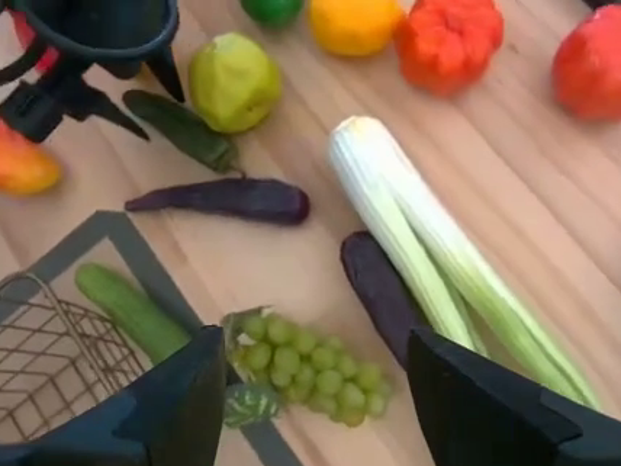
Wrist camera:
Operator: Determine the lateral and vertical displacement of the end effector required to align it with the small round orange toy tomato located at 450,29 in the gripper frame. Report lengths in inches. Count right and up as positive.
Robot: 4.5, 3.8
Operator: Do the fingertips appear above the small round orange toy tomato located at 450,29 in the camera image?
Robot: no
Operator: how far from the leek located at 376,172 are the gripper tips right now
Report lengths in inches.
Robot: 10.2
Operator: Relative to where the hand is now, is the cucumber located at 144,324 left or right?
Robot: left
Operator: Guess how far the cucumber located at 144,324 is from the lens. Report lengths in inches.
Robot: 14.9
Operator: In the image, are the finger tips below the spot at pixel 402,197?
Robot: yes
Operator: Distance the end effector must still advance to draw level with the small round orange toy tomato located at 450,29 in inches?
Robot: 11.2
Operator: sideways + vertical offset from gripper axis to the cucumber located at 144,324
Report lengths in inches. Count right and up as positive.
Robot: -4.7, -4.8
